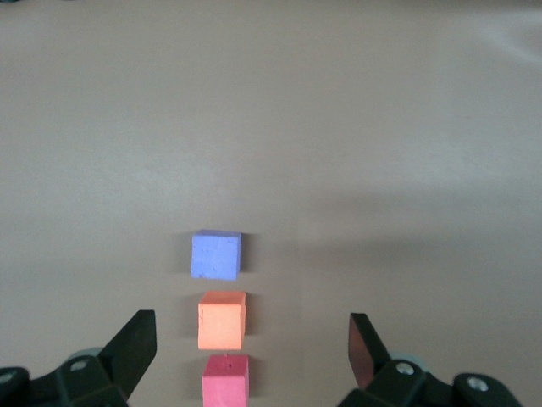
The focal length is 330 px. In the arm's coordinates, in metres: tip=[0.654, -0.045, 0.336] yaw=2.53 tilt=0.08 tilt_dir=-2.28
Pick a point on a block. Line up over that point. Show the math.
Block: at (221, 309)
Spot straight below the gripper: (265, 245)
Offset right in the image ≈ -0.062 m
Offset up in the image ≈ -0.077 m
Image right, in the arm's axes = (cos(yaw), sin(yaw)) = (cos(2.53), sin(2.53)) = (-0.819, 0.574)
Image up, in the arm's axes = (-sin(yaw), cos(yaw)) = (-0.574, -0.819)
Move = offset right · image right + offset up · image up = -0.062 · (-0.819, 0.574) + (-0.077) · (-0.574, -0.819) = (0.095, 0.027) m
Goal = tip + move = (0.654, -0.045) + (0.095, 0.027) = (0.749, -0.018) m
Distance to move = √(0.095² + 0.027²) = 0.099 m
Already lined up (within 0.02 m)? 0.099 ≥ 0.02, so no
